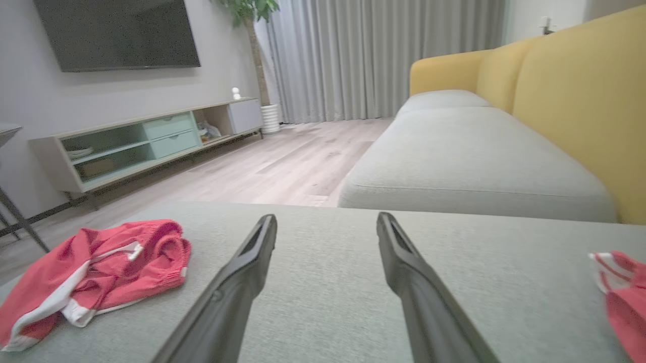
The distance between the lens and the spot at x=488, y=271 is 0.238 m.
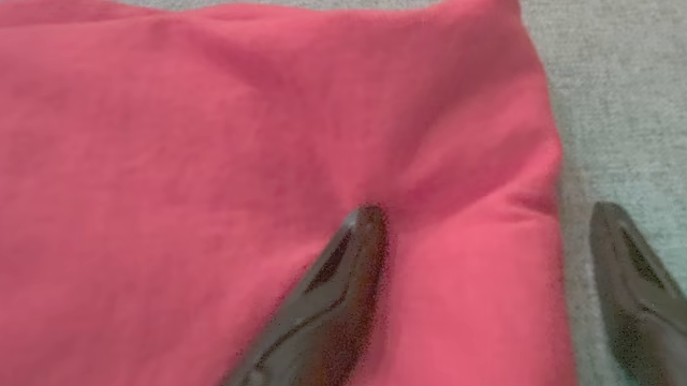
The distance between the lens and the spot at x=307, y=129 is 0.112 m.
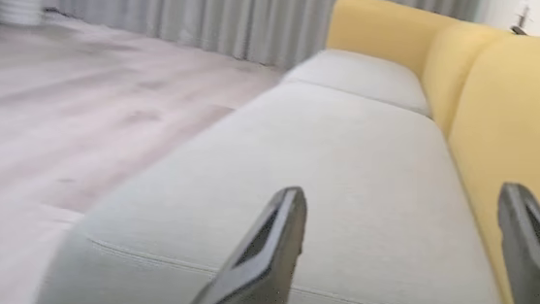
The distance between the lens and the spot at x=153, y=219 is 0.618 m.
